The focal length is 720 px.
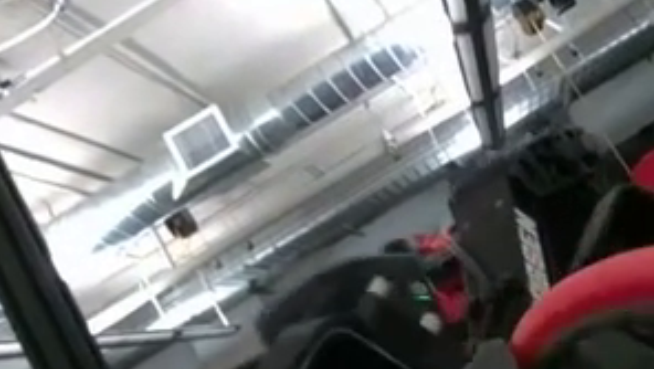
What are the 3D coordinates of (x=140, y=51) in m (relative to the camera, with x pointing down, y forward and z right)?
(-0.575, 3.418, -0.799)

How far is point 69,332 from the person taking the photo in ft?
1.743

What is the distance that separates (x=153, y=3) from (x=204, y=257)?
201.6 cm

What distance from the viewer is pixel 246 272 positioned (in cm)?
495.7

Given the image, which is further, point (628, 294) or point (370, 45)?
point (370, 45)

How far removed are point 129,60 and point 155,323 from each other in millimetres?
2003

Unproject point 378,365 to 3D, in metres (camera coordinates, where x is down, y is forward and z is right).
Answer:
(0.046, 0.178, 0.013)

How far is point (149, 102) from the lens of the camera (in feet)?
12.338

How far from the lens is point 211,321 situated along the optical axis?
4882 millimetres

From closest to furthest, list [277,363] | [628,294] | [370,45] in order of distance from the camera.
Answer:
[628,294] < [277,363] < [370,45]

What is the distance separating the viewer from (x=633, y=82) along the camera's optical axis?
4576 mm

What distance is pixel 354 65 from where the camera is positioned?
3.838 metres

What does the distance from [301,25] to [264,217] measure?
1635mm

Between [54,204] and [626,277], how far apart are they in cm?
425.2

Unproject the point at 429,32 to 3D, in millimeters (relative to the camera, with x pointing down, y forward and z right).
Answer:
(-797, 3795, 552)

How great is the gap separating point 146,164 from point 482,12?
6.648ft

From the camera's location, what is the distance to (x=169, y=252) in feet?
15.498

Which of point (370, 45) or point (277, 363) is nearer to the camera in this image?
point (277, 363)

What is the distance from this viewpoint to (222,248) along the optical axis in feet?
15.666

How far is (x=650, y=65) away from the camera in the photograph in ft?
15.005

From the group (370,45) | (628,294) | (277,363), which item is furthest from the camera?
(370,45)

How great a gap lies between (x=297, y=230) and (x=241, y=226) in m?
0.359
